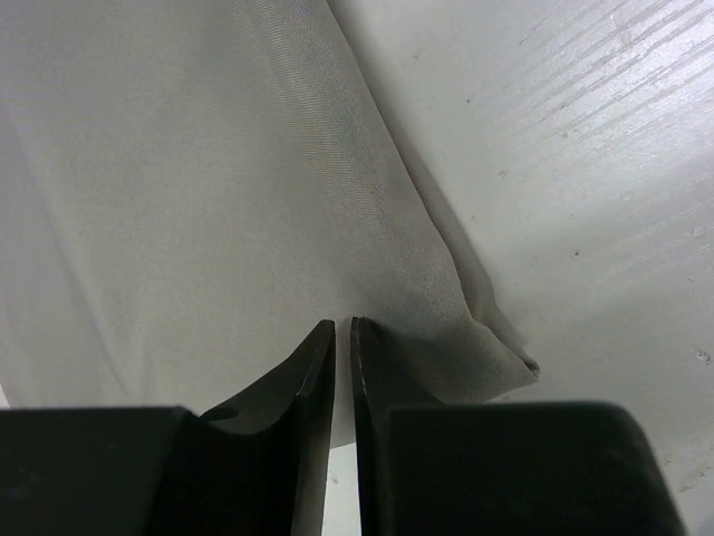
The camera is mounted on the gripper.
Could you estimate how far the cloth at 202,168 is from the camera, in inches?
7.7 in.
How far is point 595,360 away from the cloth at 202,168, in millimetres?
170 mm.
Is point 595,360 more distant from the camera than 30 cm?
Nope.
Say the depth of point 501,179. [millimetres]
122 mm.
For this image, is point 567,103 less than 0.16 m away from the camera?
Yep.
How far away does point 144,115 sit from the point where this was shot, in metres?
0.212 m.
